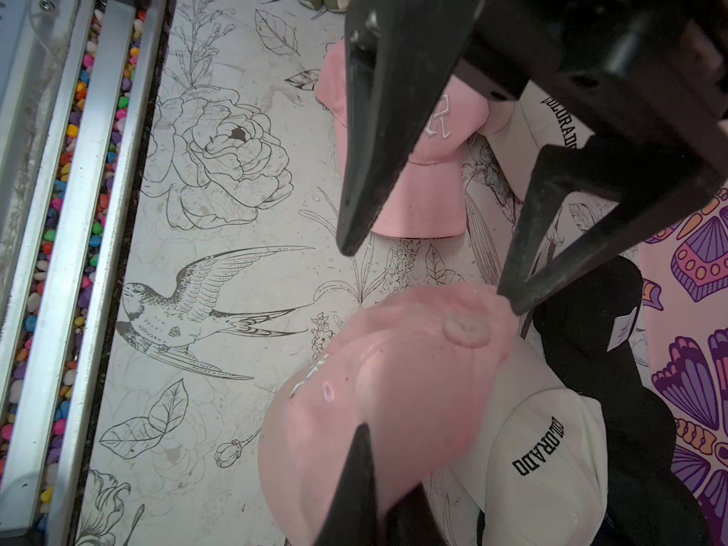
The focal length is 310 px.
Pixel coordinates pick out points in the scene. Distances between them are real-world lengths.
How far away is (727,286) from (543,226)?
0.53 metres

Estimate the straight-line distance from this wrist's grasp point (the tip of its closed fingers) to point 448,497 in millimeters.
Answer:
317

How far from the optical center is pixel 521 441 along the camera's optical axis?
32.8 centimetres

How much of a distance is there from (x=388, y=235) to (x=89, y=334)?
0.880 feet

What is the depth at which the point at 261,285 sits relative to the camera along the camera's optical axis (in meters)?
0.30

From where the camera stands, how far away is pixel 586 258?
0.378ft

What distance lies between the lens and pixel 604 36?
0.241ft

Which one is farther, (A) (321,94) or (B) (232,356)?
(A) (321,94)

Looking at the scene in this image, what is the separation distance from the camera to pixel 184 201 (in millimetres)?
292

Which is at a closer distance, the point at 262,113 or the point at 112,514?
the point at 112,514

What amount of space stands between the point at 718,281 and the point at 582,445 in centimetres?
32.7

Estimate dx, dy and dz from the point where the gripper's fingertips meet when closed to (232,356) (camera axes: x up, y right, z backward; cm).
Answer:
(-2.3, -12.5, -19.4)

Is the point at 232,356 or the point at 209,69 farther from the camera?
the point at 209,69

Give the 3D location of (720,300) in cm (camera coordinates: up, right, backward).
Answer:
(-3.7, 52.3, -42.5)

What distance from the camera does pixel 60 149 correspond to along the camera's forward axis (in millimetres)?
267

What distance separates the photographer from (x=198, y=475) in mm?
271

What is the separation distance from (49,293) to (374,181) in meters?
0.30

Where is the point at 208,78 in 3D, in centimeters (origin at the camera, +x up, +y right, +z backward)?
(18.2, -15.5, -31.2)

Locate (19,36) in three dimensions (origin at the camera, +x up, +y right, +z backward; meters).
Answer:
(0.183, -0.285, -0.264)

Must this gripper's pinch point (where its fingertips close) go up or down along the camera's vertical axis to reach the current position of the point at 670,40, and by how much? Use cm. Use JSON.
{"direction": "up", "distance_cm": 10.4}

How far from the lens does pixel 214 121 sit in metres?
0.31

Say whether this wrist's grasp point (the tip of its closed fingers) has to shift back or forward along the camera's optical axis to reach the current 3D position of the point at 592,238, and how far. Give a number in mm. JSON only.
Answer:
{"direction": "forward", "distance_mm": 18}

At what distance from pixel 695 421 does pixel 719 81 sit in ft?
1.96

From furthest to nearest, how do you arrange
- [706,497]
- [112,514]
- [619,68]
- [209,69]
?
[706,497], [209,69], [112,514], [619,68]

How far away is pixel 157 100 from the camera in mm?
295

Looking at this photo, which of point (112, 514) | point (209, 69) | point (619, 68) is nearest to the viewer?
point (619, 68)

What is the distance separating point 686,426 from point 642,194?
584 mm
